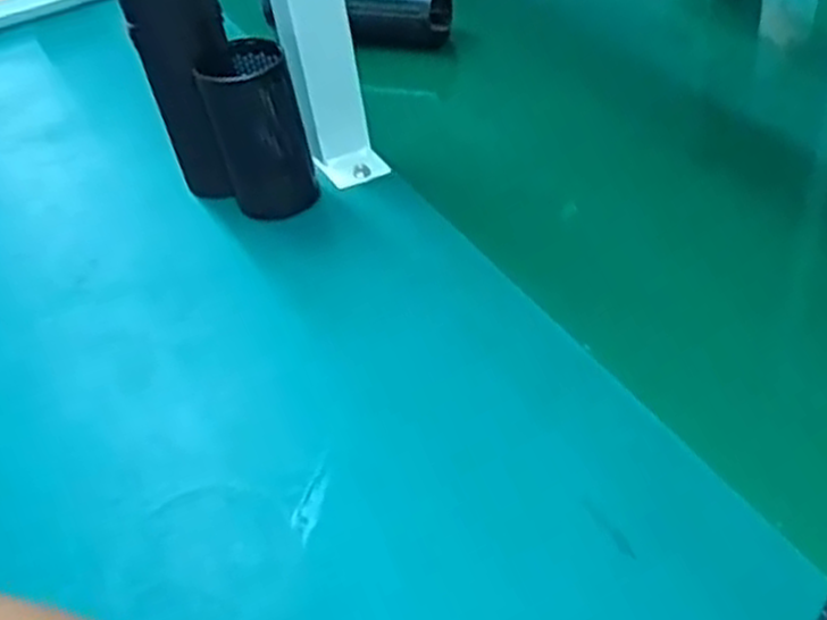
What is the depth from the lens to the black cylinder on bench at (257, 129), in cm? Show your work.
Edges: (231, 41), (287, 218)
Actual span across the line of sight: about 11.9 cm
Apparent span = sqrt((287 - 231)^2 + (218 - 41)^2) = 186 px
Focal length: about 890 px
Depth = focal length * actual span / apparent span = 890 * 11.9 / 186 = 56.9 cm
